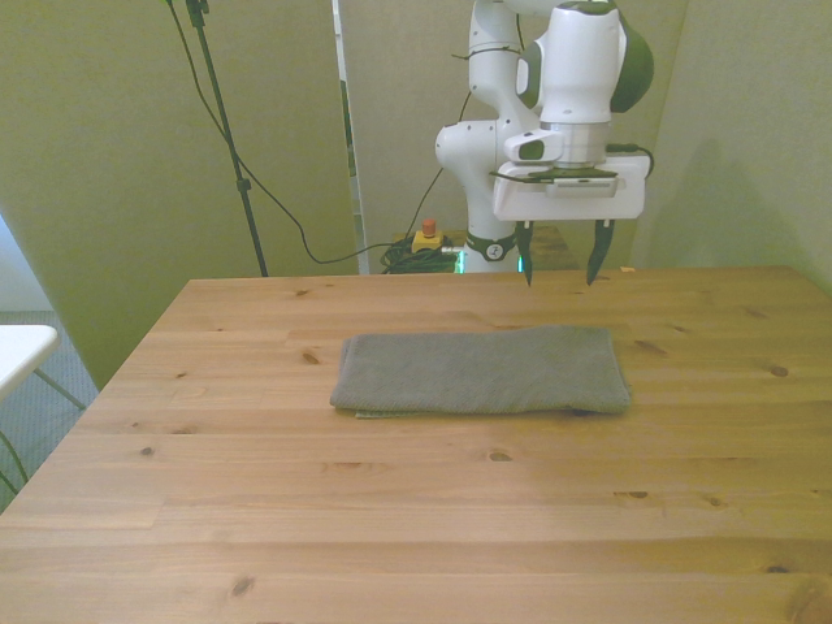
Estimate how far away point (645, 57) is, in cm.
66.6
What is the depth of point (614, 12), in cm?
57.9
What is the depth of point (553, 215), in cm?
68.5
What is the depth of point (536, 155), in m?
0.638
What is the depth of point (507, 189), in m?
0.668
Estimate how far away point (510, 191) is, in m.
0.672
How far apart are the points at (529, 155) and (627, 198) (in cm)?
14.8
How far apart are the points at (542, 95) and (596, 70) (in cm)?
7.8
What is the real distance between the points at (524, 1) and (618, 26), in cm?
26.0
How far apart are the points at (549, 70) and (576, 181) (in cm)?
14.0
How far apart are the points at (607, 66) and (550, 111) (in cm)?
7.7
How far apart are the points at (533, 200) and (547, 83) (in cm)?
14.2
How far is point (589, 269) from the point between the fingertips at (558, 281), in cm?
4.6
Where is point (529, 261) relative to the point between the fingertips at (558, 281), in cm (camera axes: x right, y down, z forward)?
-4.7, -2.6, -2.4
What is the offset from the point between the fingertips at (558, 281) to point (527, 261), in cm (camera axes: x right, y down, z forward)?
-5.1, -2.6, -2.4
